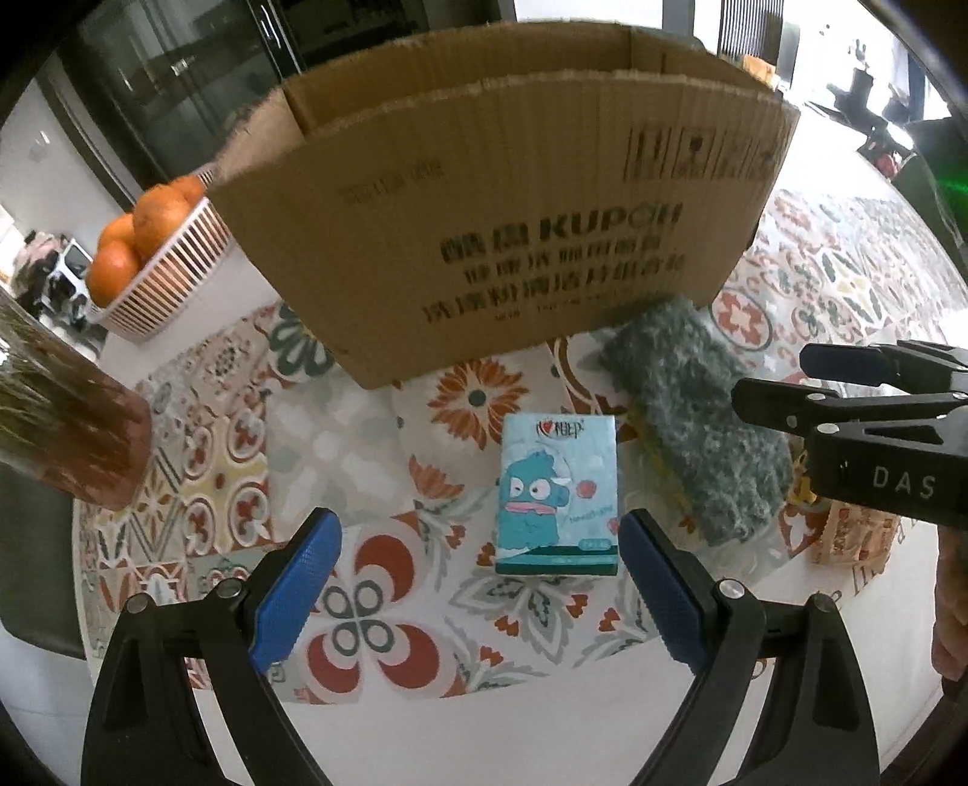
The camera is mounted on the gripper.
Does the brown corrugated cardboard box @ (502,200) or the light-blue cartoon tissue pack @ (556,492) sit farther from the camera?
the light-blue cartoon tissue pack
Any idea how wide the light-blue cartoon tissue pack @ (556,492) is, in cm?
roughly 5.2 cm
